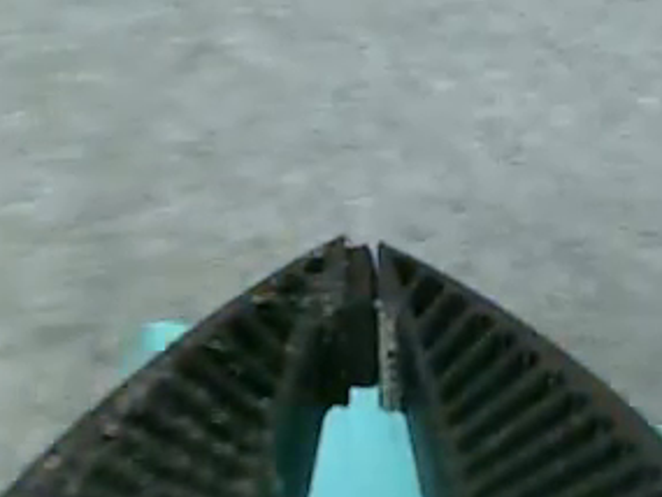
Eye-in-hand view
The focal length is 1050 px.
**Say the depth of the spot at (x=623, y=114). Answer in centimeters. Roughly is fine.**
The camera is 37 centimeters from the spot at (x=623, y=114).

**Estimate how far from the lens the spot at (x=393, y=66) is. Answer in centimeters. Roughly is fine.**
That's 36 centimeters.

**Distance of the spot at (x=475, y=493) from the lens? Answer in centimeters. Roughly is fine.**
Maybe 10 centimeters.

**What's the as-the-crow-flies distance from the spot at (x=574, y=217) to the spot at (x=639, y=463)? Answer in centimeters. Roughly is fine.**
Estimated: 25 centimeters.

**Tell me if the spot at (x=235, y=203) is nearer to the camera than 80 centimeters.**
yes

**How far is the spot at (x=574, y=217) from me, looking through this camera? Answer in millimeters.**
Looks like 342 millimeters.

